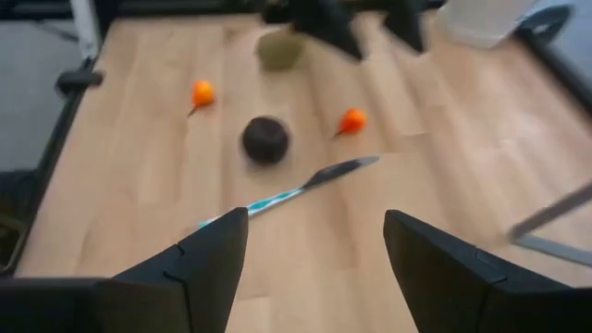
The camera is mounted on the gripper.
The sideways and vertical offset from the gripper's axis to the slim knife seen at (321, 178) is 2.2 cm to the right and 8.1 cm down.
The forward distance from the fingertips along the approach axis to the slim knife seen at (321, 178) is 23.4 cm.
